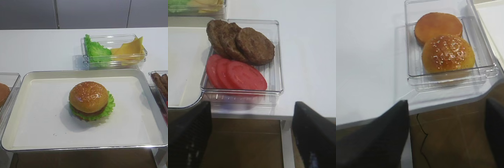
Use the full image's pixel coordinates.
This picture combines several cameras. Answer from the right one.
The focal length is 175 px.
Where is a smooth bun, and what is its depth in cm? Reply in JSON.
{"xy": [438, 27], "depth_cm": 34.5}
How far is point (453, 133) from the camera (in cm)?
106.0
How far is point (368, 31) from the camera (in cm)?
38.0
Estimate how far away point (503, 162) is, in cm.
8.8
